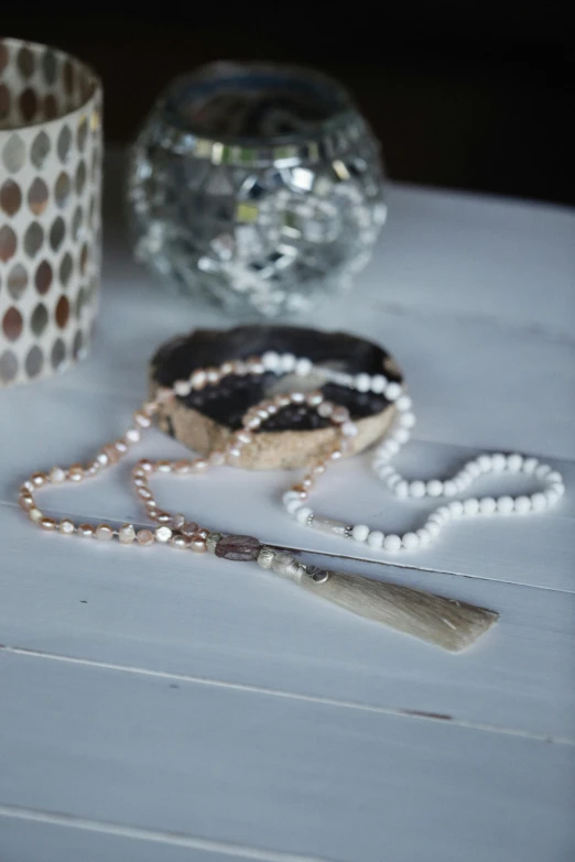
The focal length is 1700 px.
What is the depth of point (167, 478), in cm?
76.4
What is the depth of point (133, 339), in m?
0.876
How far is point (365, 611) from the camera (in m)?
0.688
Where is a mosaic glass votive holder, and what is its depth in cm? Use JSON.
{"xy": [256, 188], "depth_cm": 82.3}
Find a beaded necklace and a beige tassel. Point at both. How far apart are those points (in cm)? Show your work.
Beaded necklace: at (301, 492), depth ≈ 74.9 cm
Beige tassel: at (390, 603), depth ≈ 68.7 cm
Gap in the image plane ≈ 5.6 cm
Depth gap = 74.9 − 68.7 = 6.2 cm
Total distance = √(gap in the image plane² + depth gap²) = √(5.6² + 6.2²) = 8.4 cm
